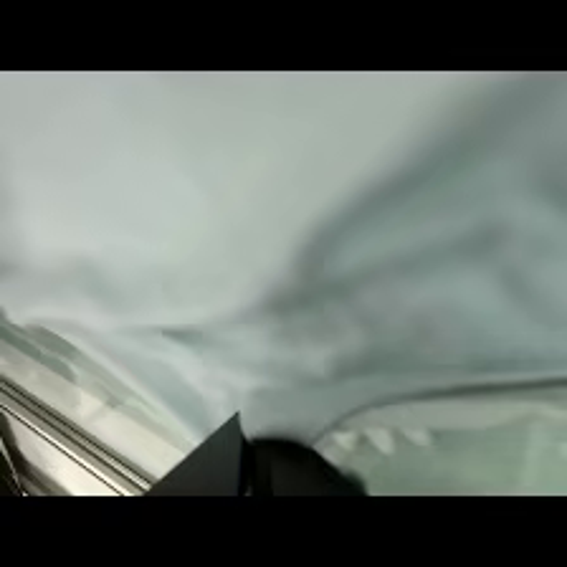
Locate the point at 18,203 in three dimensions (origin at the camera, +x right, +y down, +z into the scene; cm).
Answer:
(-13.2, -6.4, 33.6)

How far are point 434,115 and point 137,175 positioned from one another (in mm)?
136

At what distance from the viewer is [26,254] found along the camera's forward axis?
1.206ft

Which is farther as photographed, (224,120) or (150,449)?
(150,449)

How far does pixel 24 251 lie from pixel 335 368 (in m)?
0.23

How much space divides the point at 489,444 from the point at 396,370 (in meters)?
0.04

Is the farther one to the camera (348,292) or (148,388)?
(148,388)

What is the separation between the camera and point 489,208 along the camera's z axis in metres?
0.16

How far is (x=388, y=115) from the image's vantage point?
0.532 feet

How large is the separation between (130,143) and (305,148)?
8.8cm

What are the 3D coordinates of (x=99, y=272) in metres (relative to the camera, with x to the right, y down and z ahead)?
(-0.080, -0.024, 0.317)

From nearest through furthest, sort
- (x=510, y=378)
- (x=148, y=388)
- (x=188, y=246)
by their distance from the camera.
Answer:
(x=510, y=378) < (x=188, y=246) < (x=148, y=388)

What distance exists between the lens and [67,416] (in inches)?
19.17

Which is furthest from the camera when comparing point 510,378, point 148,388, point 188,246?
point 148,388

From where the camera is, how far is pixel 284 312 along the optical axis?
0.775 ft

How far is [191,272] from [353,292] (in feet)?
0.28

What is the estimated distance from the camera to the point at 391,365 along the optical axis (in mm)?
214

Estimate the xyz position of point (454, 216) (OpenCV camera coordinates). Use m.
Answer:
(0.060, -0.028, 0.166)

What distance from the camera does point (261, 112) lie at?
0.621 feet

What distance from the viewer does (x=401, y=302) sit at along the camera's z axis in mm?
195

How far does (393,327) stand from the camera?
0.20m

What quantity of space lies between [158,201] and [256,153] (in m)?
0.07

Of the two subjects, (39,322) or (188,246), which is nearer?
(188,246)
